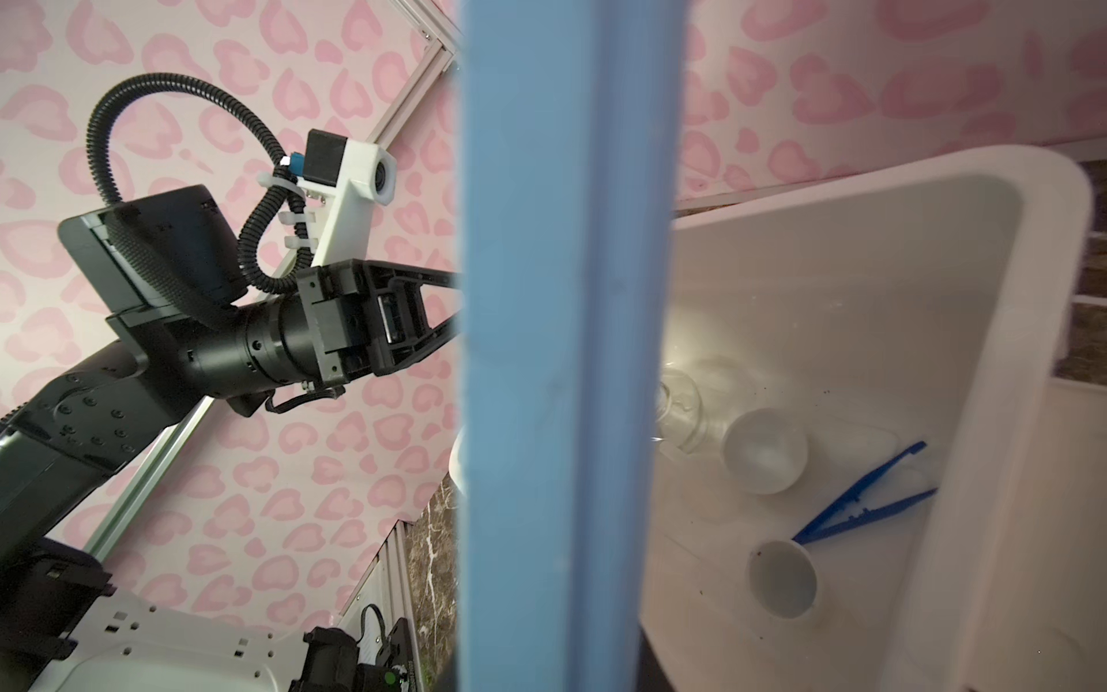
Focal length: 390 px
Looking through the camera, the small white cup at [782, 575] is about 27.0 centimetres away.
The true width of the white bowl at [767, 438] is 6.5 centimetres.
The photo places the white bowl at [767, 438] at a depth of 32.4 centimetres.
